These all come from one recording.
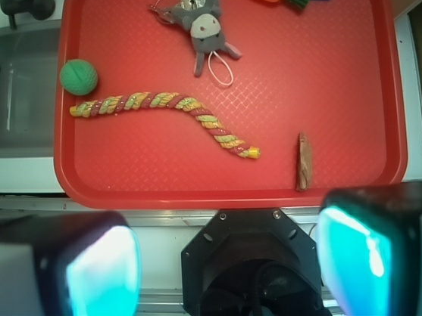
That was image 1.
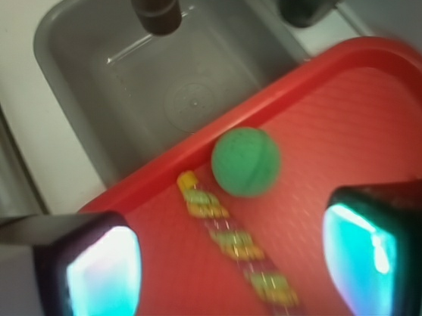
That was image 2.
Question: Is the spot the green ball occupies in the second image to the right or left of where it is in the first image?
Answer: right

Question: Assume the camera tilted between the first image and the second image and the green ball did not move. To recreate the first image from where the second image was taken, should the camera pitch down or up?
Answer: down

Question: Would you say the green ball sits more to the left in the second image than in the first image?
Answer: no

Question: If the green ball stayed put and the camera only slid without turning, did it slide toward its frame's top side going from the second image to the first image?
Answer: no

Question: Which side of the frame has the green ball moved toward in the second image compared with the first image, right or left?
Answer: right

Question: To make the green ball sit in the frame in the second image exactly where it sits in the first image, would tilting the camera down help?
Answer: yes

